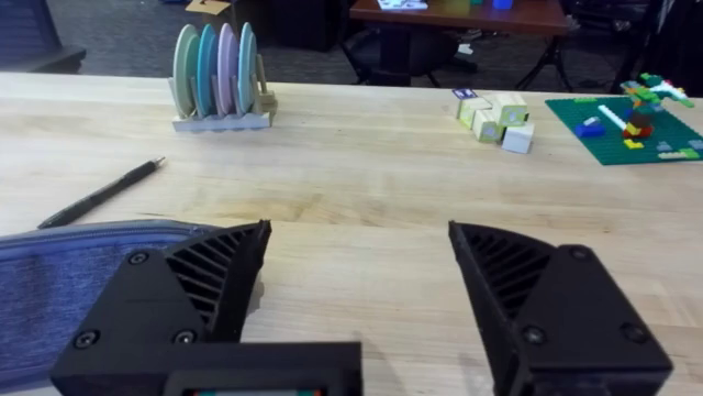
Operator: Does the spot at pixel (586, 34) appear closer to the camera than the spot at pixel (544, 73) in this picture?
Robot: No
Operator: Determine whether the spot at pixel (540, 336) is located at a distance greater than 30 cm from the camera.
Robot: No
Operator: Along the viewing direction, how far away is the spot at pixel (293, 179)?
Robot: 45.8 cm
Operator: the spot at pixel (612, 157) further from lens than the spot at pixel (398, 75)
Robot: No
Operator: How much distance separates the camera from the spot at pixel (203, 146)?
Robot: 50.8 cm
